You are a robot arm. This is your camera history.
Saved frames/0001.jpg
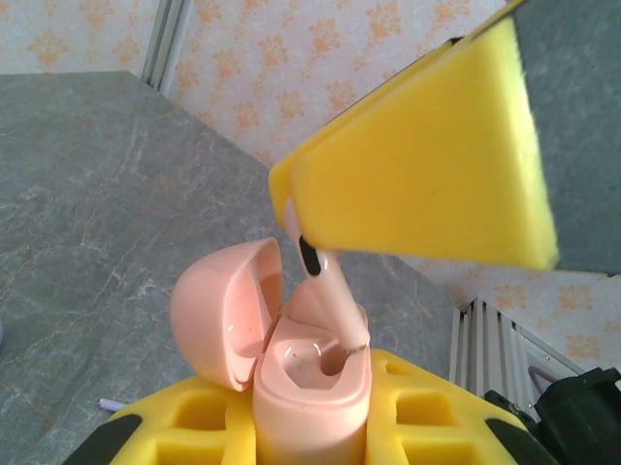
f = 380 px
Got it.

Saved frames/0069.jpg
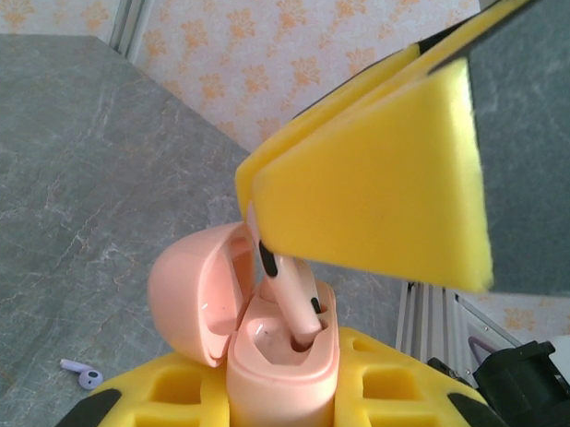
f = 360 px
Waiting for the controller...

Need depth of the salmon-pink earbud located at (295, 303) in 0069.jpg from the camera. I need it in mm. Approximately 71 mm
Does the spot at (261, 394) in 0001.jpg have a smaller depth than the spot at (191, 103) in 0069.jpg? Yes
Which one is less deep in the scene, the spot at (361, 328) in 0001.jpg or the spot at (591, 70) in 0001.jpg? The spot at (591, 70) in 0001.jpg
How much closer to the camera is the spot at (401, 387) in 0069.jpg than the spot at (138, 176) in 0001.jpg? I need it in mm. 411 mm
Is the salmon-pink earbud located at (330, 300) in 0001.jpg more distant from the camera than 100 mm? No
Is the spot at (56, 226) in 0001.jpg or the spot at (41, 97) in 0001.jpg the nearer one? The spot at (56, 226) in 0001.jpg
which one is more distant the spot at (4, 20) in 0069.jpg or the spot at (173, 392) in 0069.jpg The spot at (4, 20) in 0069.jpg
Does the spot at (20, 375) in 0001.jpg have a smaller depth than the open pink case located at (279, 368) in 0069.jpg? No
